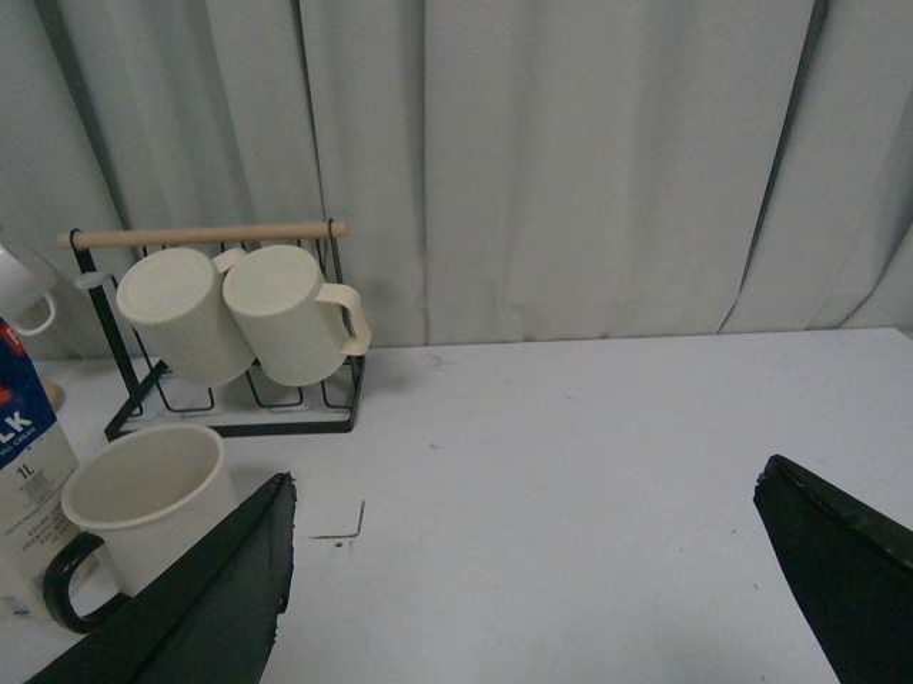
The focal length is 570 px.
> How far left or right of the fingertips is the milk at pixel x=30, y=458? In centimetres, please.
25.3 cm left
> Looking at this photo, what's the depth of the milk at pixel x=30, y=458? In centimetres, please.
32.3 cm
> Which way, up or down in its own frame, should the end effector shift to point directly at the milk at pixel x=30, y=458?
down
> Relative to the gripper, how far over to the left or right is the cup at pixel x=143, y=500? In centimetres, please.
23.1 cm left
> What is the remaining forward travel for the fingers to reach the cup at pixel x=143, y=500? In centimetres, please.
21.6 cm
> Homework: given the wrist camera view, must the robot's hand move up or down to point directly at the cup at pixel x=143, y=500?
down
